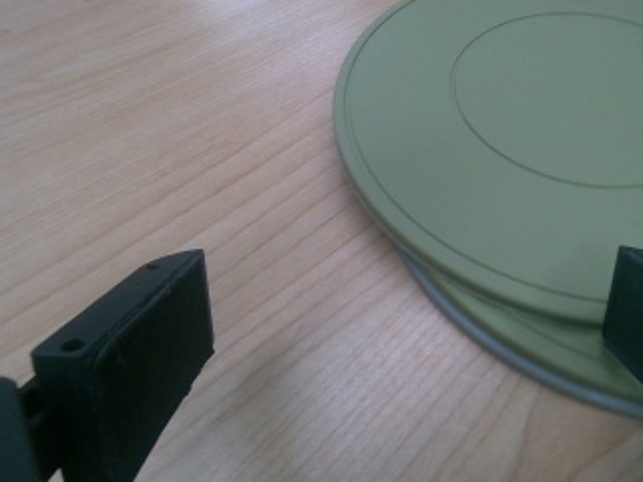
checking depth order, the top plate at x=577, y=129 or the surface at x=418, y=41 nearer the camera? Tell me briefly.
The top plate at x=577, y=129 is closest.

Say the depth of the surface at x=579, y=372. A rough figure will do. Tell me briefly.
It's 93 mm away.

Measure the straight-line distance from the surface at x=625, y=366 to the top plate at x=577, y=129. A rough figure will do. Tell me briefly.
About 67 mm.

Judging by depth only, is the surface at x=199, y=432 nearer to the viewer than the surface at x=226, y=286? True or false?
true

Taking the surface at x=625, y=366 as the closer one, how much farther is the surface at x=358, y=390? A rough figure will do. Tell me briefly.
by 29 mm

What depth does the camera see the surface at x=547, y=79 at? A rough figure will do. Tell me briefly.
Close to 129 mm.

